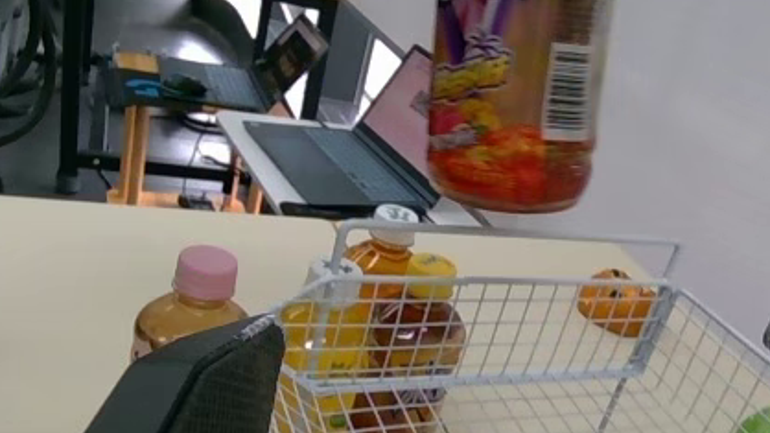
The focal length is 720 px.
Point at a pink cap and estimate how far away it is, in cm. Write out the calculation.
Pixel: (205, 275)
Edges: (175, 272), (236, 272)
Span in pixels = 236 - 175 = 61 px
Physical span ~ 3.0 cm
Distance from the camera = focal length * physical span / span in pixels = 720 * 3.0 / 61 = 35.4 cm
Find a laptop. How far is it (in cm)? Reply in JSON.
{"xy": [365, 166], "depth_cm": 129.2}
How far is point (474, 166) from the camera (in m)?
0.227
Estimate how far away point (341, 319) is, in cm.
38.4
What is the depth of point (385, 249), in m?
0.476
